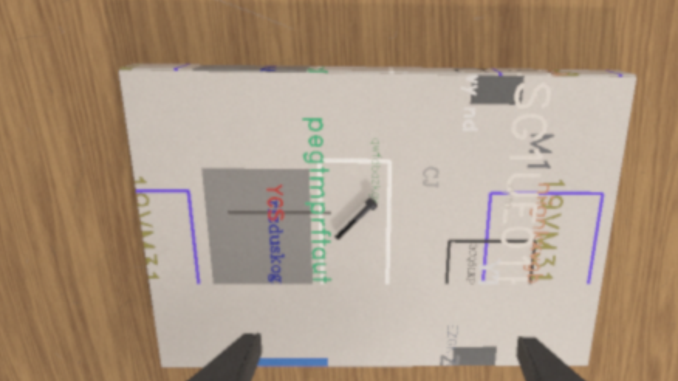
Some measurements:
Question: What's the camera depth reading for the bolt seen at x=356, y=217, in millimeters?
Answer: 223 millimetres.

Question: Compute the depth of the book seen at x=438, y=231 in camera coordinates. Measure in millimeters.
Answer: 228 millimetres.

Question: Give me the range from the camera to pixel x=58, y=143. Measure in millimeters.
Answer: 241 millimetres.

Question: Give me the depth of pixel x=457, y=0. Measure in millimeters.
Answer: 206 millimetres.

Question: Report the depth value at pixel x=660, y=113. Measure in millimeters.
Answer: 217 millimetres.

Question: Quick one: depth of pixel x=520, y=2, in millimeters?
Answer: 204 millimetres.

